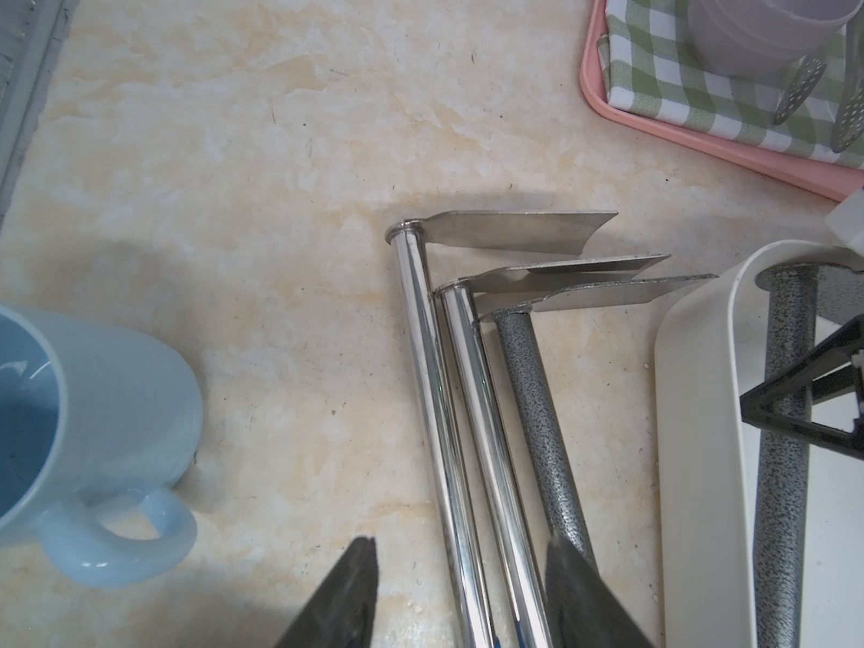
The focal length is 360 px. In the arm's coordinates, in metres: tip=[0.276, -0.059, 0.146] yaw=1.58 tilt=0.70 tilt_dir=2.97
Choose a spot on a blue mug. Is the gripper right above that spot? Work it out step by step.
Blue mug: at (62, 403)
Where the gripper would land: (415, 471)
Error right in the picture ≈ -0.136 m
Error up in the picture ≈ 0.035 m
Picture right, in the arm's axes = (cos(yaw), sin(yaw)) = (cos(1.58), sin(1.58)) = (-0.009, 1.000)
Picture up, in the arm's axes = (-sin(yaw), cos(yaw)) = (-1.000, -0.009)
Move = error right * picture right + error up * picture up = -0.136 * (-0.009, 1.000) + 0.035 * (-1.000, -0.009) = (-0.034, -0.136) m
Target = tip + move = (0.276, -0.059) + (-0.034, -0.136) = (0.242, -0.195) m
Length of the move = sqrt((-0.034)^2 + (-0.136)^2) = 0.140 m
Lined up (within 0.02 m)? 0.140 >= 0.02, so no
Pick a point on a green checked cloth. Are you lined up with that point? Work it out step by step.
Green checked cloth: at (660, 84)
Where the gripper would land: (415, 471)
Error right in the picture ≈ 0.188 m
Error up in the picture ≈ 0.272 m
Picture right, in the arm's axes = (cos(yaw), sin(yaw)) = (cos(1.58), sin(1.58)) = (-0.009, 1.000)
Picture up, in the arm's axes = (-sin(yaw), cos(yaw)) = (-1.000, -0.009)
Move = error right * picture right + error up * picture up = 0.188 * (-0.009, 1.000) + 0.272 * (-1.000, -0.009) = (-0.274, 0.186) m
Target = tip + move = (0.276, -0.059) + (-0.274, 0.186) = (0.002, 0.127) m
Length of the move = sqrt((-0.274)^2 + 0.186^2) = 0.331 m
Lined up (within 0.02 m)? 0.331 >= 0.02, so no
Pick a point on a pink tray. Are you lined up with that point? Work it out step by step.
Pink tray: at (833, 181)
Where the gripper would land: (415, 471)
Error right in the picture ≈ 0.344 m
Error up in the picture ≈ 0.212 m
Picture right, in the arm's axes = (cos(yaw), sin(yaw)) = (cos(1.58), sin(1.58)) = (-0.009, 1.000)
Picture up, in the arm's axes = (-sin(yaw), cos(yaw)) = (-1.000, -0.009)
Move = error right * picture right + error up * picture up = 0.344 * (-0.009, 1.000) + 0.212 * (-1.000, -0.009) = (-0.215, 0.342) m
Target = tip + move = (0.276, -0.059) + (-0.215, 0.342) = (0.061, 0.283) m
Length of the move = sqrt((-0.215)^2 + 0.342^2) = 0.404 m
Lined up (within 0.02 m)? 0.404 >= 0.02, so no
